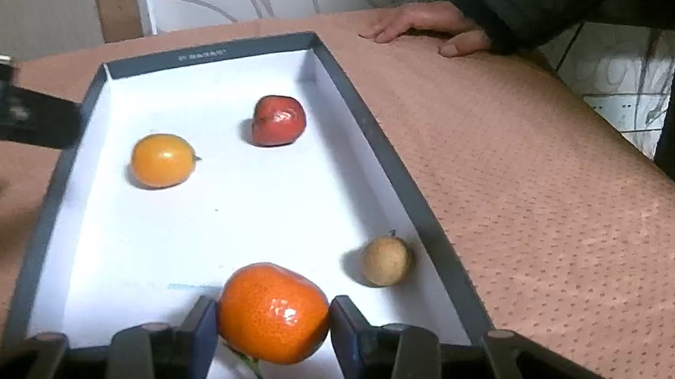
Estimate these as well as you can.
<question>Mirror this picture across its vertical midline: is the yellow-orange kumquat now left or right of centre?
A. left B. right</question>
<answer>B. right</answer>
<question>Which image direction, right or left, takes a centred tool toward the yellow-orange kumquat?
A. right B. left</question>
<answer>B. left</answer>
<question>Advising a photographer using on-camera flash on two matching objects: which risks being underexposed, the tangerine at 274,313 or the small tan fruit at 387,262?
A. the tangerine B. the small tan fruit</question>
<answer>B. the small tan fruit</answer>
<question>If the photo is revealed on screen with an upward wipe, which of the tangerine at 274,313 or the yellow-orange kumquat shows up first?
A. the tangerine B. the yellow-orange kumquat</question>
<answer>A. the tangerine</answer>
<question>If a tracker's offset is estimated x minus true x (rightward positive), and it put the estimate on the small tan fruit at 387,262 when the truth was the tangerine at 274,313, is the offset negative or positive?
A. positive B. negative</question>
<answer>A. positive</answer>
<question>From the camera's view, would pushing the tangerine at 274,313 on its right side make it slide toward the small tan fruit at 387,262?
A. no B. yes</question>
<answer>A. no</answer>
